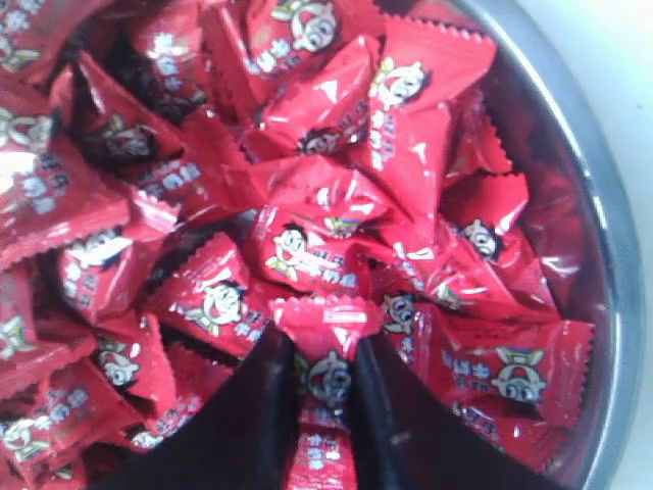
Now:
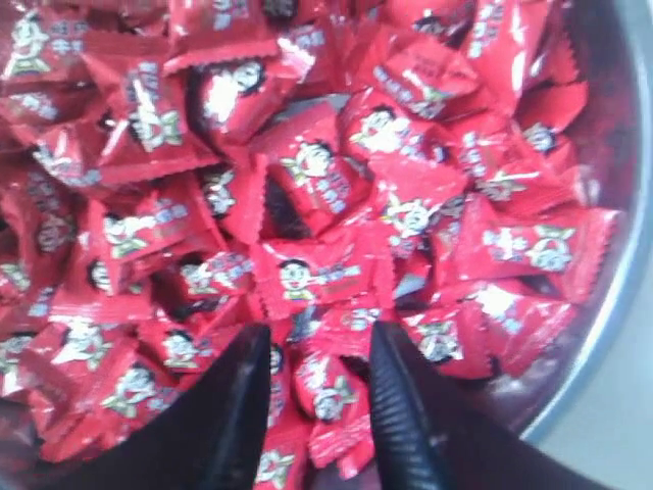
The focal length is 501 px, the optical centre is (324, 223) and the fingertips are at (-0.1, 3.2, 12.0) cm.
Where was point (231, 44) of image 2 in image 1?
[67, 222]
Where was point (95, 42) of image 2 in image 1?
out of view
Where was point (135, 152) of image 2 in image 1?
out of view
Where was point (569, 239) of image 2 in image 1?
[539, 364]
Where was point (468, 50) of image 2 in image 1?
[370, 161]
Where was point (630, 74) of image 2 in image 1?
[571, 156]
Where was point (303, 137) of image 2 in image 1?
[203, 281]
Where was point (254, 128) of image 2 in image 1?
[131, 294]
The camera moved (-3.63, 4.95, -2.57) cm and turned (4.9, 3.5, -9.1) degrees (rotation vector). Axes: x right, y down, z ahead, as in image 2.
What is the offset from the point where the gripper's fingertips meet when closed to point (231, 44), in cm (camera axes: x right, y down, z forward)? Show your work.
In image 1: (67, 222)
Lens distortion: small
With the camera's turn undone = (67, 222) rotated by (-4.9, -3.5, 9.1) degrees = (27, 221)
Parallax in x = 27 - 231 = -204 px
Pixels from centre = 27 - 324 = -297 px
Depth = (focal length * move right - pixels from centre * move ahead) / parallax = (501 * (-3.63) - (-297) * (-2.57)) / (-204) = (-1818.63 - 763.29) / (-204) = -2581.92 / (-204) = 12.7 cm
Right of the camera = (x - centre x) * depth / focal length = (231 - 324) * 12.7 / 501 = -2.4 cm
Down from the camera = (y - centre y) * depth / focal length = (44 - 223) * 12.7 / 501 = -4.5 cm
Offset = (right, down, depth) - fingertips = (-2.4, -4.5, 12.7) - (-0.1, 3.2, 12.0) = (-2.3, -7.7, 0.7) cm
Would closing now pinch that exact spot? no
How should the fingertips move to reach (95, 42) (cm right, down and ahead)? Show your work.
In image 1: out of view, so can't triangulate
Depth by eye ≈ 13.0 cm
Right of the camera = (x - centre x) * depth / focal length = (95 - 324) * 13.0 / 501 = -5.9 cm
Down from the camera = (y - centre y) * depth / focal length = (42 - 223) * 13.0 / 501 = -4.7 cm
Offset = (right, down, depth) - fingertips = (-5.9, -4.7, 13.0) - (-0.1, 3.2, 12.0) = (-5.8, -7.9, 1.0) cm
Would closing now pinch that exact spot? no
